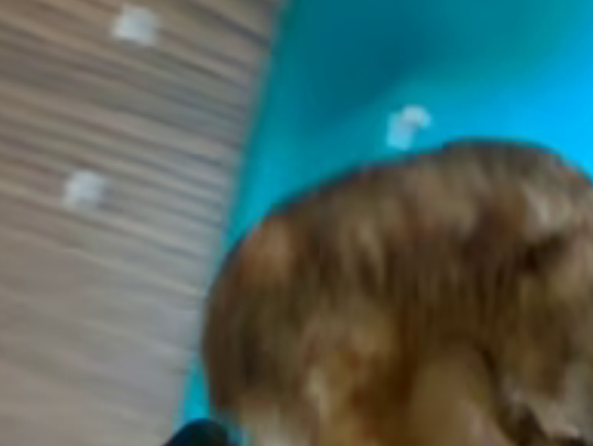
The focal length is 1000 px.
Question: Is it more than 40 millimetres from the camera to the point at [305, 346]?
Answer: Yep.

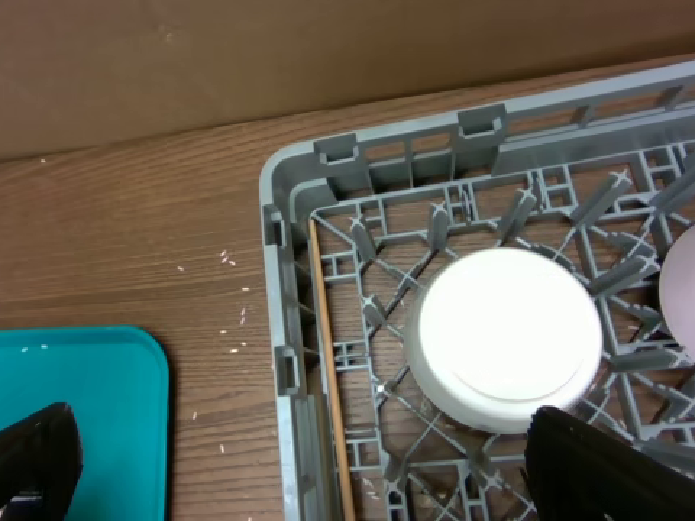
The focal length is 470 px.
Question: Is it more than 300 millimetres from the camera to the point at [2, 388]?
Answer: Yep.

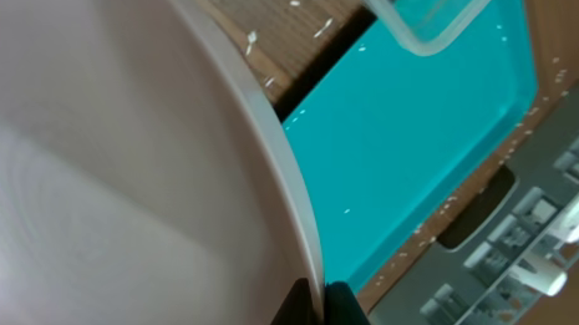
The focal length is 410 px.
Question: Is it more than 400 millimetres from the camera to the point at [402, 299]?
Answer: Yep.

